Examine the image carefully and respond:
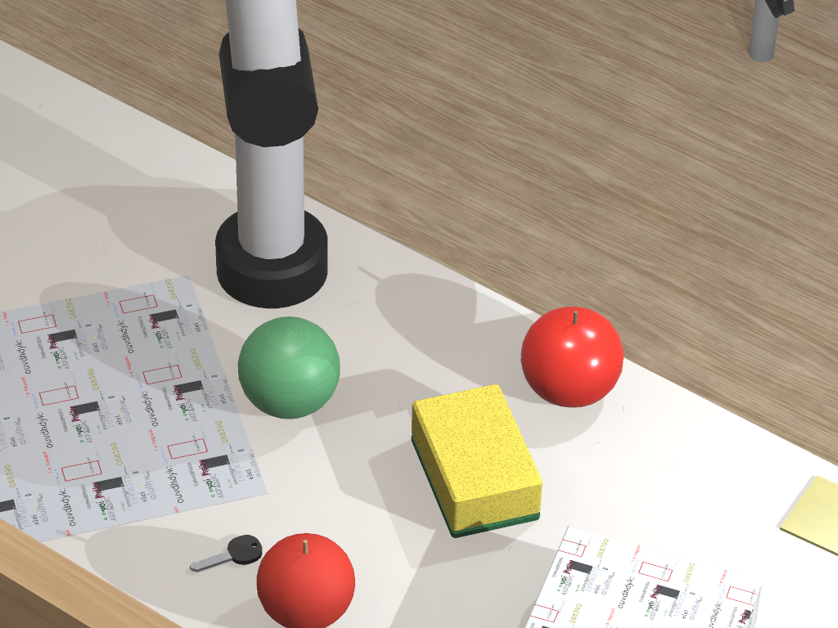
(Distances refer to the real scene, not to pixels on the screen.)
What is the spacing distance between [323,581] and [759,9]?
1.56 m

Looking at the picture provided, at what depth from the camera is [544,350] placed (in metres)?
1.86

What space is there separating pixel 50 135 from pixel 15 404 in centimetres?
27.0

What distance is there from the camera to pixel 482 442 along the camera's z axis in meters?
1.82

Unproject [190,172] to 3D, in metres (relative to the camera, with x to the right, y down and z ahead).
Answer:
(-0.164, -0.101, 2.056)

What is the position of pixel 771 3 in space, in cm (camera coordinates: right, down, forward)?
(22.8, -20.1, 186.5)

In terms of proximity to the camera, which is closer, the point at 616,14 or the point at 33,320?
the point at 33,320

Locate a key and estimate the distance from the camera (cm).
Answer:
(234, 553), 179.6 cm

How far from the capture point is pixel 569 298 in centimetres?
291.1

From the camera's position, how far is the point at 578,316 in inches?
73.66

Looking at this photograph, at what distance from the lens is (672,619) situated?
1.72 meters

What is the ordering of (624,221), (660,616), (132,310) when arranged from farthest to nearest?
(624,221)
(132,310)
(660,616)

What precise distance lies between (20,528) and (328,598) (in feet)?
0.72

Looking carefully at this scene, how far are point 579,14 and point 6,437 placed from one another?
1.50m

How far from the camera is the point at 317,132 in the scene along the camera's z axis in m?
3.08

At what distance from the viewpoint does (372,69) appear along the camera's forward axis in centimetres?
316.3

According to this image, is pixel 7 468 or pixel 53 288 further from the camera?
pixel 53 288

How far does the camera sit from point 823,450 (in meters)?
2.77

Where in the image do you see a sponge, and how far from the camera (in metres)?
[475,460], 1.811 metres
